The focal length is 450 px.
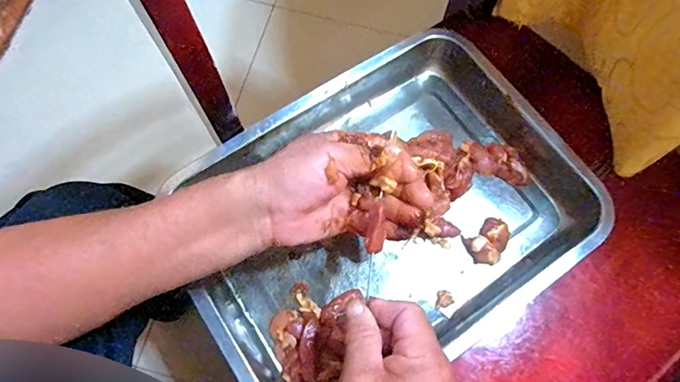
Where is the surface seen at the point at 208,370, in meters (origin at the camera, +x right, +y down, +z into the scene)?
(-0.230, 0.314, 0.785)

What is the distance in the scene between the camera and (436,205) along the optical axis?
0.423 metres

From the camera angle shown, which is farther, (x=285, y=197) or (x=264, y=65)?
(x=264, y=65)

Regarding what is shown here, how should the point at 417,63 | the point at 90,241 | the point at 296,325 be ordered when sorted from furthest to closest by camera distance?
the point at 417,63, the point at 296,325, the point at 90,241

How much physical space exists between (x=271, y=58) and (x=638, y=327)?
85.7 centimetres

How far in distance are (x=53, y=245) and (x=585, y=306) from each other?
43.6cm

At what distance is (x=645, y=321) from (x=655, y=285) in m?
0.035

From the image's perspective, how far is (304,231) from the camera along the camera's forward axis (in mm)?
330

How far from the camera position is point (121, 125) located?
0.944 metres

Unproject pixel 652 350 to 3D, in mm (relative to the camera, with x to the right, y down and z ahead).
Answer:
(282, 144, 406)

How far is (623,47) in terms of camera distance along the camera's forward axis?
41.0 cm

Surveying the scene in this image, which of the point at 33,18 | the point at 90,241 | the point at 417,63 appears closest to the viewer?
the point at 90,241

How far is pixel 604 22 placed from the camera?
0.435m

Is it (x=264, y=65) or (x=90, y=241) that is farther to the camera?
(x=264, y=65)

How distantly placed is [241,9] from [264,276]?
31.19 inches

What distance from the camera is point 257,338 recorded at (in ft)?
1.292

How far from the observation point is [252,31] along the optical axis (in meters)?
1.014

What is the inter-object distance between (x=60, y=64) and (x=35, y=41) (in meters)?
0.077

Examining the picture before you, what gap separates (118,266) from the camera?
295 mm

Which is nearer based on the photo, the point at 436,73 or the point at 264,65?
the point at 436,73

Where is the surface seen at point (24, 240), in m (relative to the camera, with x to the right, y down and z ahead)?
(-0.208, 0.033, 0.296)

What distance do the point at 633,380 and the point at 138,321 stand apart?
721 mm

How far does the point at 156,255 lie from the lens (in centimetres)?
30.1
